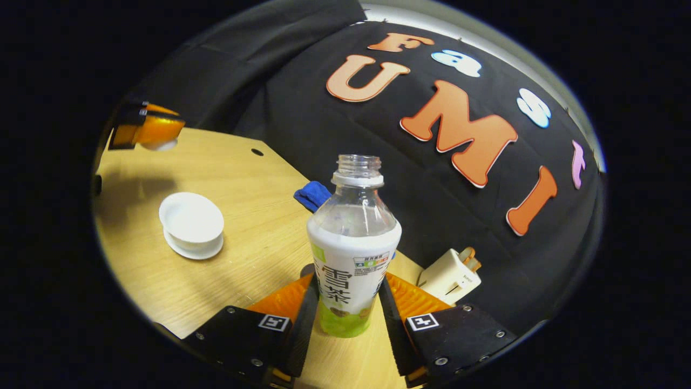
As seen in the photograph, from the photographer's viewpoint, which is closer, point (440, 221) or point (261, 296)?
point (261, 296)

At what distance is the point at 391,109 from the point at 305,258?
0.544 metres

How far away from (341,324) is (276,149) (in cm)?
73.2

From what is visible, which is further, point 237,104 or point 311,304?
point 237,104

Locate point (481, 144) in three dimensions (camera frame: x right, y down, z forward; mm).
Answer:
(413, -190, 387)

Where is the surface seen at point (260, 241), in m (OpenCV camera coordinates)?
(-0.147, 0.081, 0.260)

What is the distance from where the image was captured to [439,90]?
0.415 meters

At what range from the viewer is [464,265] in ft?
1.113

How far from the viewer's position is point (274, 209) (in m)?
0.364

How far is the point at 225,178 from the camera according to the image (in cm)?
33.6

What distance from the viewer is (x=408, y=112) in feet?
1.534

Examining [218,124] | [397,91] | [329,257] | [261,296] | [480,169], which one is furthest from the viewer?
[218,124]

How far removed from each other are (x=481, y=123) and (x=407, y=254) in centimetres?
56.3

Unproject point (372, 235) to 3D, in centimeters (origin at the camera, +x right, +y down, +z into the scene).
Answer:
(1.3, 2.1, 8.5)

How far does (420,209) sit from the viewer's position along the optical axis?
497 millimetres

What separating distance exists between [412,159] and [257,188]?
1.459 ft

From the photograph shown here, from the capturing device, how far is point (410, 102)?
460mm

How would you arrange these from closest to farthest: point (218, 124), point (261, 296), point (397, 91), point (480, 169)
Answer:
point (261, 296) < point (480, 169) < point (397, 91) < point (218, 124)

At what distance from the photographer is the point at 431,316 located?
6.3 centimetres

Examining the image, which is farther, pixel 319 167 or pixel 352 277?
pixel 319 167

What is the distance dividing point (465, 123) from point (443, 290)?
0.546 meters

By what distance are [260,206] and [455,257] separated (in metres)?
0.490

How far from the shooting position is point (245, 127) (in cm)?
72.0
